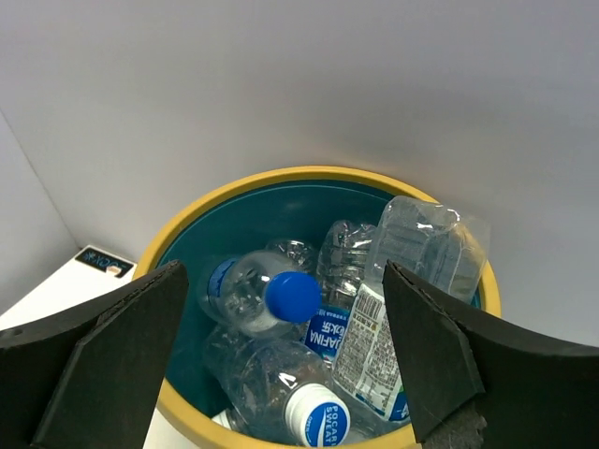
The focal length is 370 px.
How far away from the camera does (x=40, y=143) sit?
0.527 meters

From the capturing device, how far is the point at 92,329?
84mm

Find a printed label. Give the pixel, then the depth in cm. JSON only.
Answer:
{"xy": [366, 352], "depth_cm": 23.9}

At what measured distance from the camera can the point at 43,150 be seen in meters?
0.534

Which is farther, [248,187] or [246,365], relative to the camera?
[248,187]

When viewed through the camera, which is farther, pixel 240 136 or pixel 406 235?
pixel 240 136

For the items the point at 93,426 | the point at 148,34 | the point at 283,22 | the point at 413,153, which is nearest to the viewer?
the point at 93,426

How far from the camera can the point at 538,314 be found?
13.82 inches

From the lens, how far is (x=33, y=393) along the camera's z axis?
0.065m

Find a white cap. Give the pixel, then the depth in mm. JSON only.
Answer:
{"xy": [314, 415], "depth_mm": 183}

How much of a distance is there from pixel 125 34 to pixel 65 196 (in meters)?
0.349

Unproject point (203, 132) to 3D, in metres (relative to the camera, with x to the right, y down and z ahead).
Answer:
(-0.103, -0.105, 0.393)

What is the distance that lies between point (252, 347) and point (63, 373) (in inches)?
7.70

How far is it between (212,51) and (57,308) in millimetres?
476

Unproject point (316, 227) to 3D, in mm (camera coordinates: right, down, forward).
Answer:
(17, -2, 366)

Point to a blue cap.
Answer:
(267,295)

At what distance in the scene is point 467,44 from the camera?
0.250 m

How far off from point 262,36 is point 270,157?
0.374 ft

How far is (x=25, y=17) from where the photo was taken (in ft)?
1.286

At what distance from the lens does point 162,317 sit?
0.124 meters
